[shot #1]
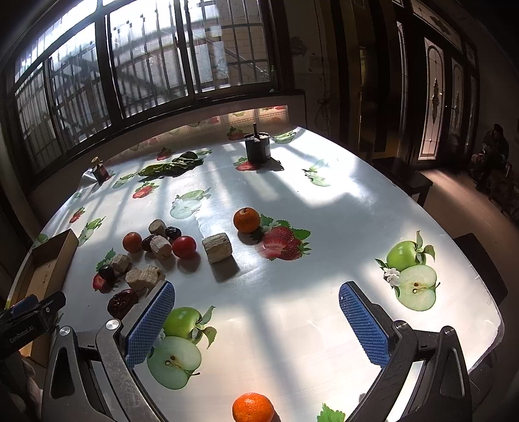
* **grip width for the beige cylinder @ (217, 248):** 2.9 cm.
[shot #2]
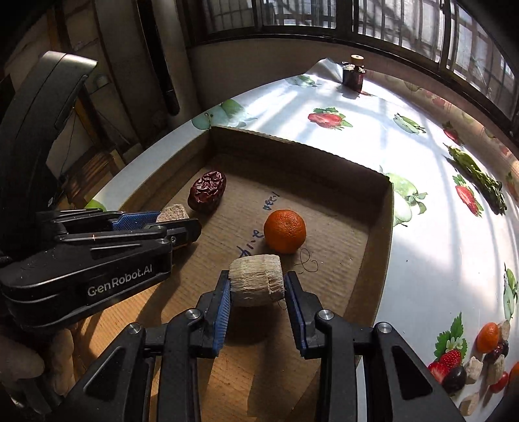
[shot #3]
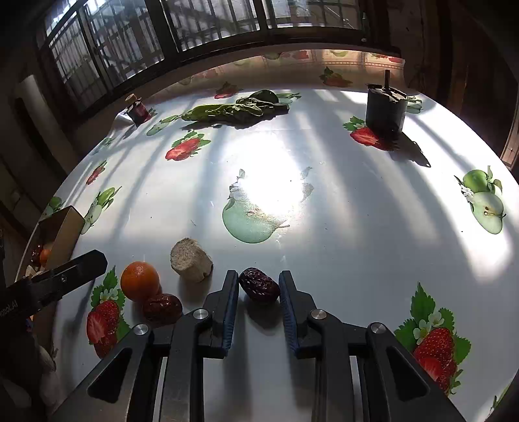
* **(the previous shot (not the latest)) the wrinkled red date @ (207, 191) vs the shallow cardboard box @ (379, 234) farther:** The wrinkled red date.
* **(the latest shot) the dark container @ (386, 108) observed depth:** 17.2 cm.
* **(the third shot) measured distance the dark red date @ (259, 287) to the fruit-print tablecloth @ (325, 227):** 6.9 cm.
